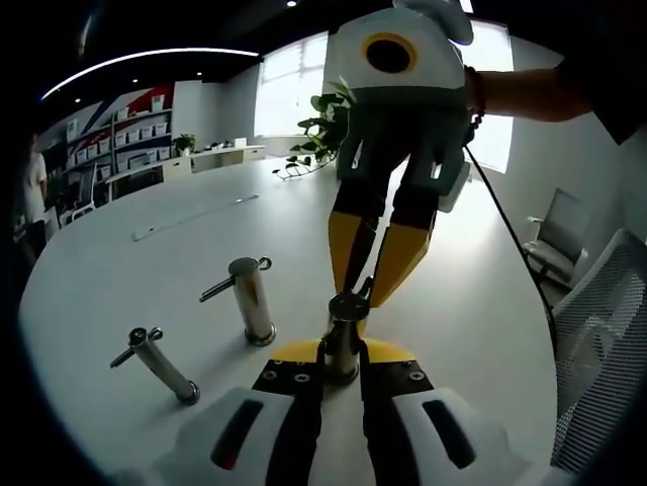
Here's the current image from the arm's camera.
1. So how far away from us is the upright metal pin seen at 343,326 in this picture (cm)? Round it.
9cm
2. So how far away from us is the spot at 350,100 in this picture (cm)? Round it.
63cm
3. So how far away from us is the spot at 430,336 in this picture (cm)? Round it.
16cm
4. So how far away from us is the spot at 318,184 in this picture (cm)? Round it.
59cm
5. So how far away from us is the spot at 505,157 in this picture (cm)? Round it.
157cm
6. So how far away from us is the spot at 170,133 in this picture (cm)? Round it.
319cm
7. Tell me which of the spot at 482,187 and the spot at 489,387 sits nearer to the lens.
the spot at 489,387
